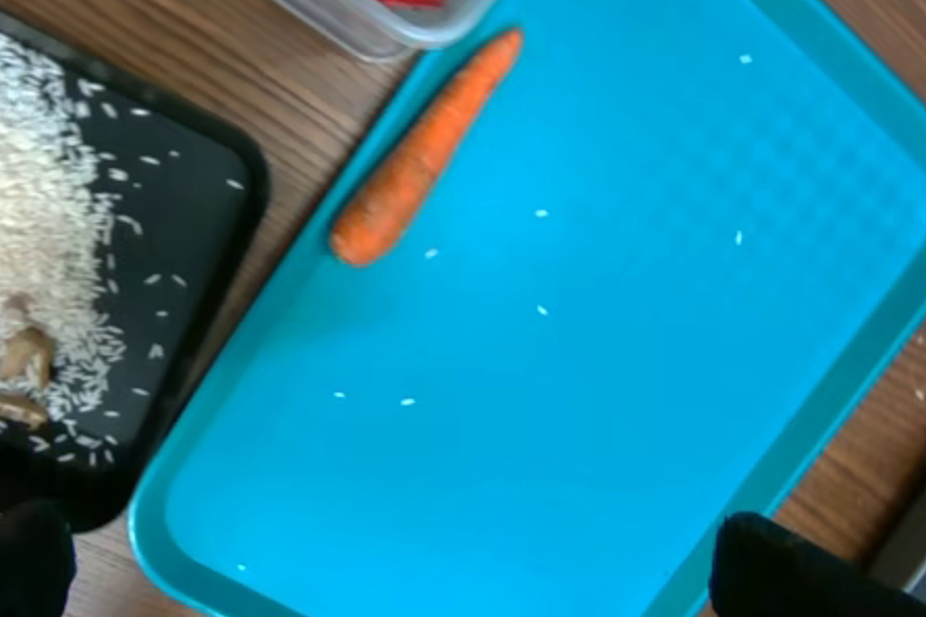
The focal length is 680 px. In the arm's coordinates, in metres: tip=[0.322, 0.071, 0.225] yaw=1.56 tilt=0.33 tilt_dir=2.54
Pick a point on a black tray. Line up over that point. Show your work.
Black tray: at (196, 202)
Where the gripper would land: (301, 282)
Gap right in the image ≈ -0.046 m
Gap up in the image ≈ 0.037 m
Image right, in the arm's axes = (cos(yaw), sin(yaw)) = (cos(1.56), sin(1.56)) = (0.011, 1.000)
Image up, in the arm's axes = (-sin(yaw), cos(yaw)) = (-1.000, 0.011)
Move = gap right × image right + gap up × image up = -0.046 × (0.011, 1.000) + 0.037 × (-1.000, 0.011) = (-0.038, -0.046) m
New position = tip + move = (0.322, 0.071) + (-0.038, -0.046) = (0.284, 0.025) m
Distance to move = √((-0.038)² + (-0.046)²) = 0.060 m
Lined up to begin with (within 0.02 m)? 0.060 ≥ 0.02, so no
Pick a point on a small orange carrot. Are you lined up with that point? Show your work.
Small orange carrot: at (376, 217)
Where the gripper would land: (301, 282)
Gap right in the image ≈ 0.031 m
Gap up in the image ≈ 0.031 m
Image right, in the arm's axes = (cos(yaw), sin(yaw)) = (cos(1.56), sin(1.56)) = (0.011, 1.000)
Image up, in the arm's axes = (-sin(yaw), cos(yaw)) = (-1.000, 0.011)
Move = gap right × image right + gap up × image up = 0.031 × (0.011, 1.000) + 0.031 × (-1.000, 0.011) = (-0.031, 0.031) m
New position = tip + move = (0.322, 0.071) + (-0.031, 0.031) = (0.291, 0.102) m
Distance to move = √((-0.031)² + 0.031²) = 0.044 m
Lined up (within 0.02 m)? 0.044 ≥ 0.02, so no
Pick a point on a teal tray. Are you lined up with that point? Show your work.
Teal tray: at (491, 412)
Where the gripper would land: (301, 282)
Gap right in the image ≈ 0.096 m
Gap up in the image ≈ -0.070 m
Image right, in the arm's axes = (cos(yaw), sin(yaw)) = (cos(1.56), sin(1.56)) = (0.011, 1.000)
Image up, in the arm's axes = (-sin(yaw), cos(yaw)) = (-1.000, 0.011)
Move = gap right × image right + gap up × image up = 0.096 × (0.011, 1.000) + (-0.070) × (-1.000, 0.011) = (0.071, 0.095) m
New position = tip + move = (0.322, 0.071) + (0.071, 0.095) = (0.393, 0.166) m
Distance to move = √(0.071² + 0.095²) = 0.119 m
Lined up (within 0.02 m)? 0.119 ≥ 0.02, so no
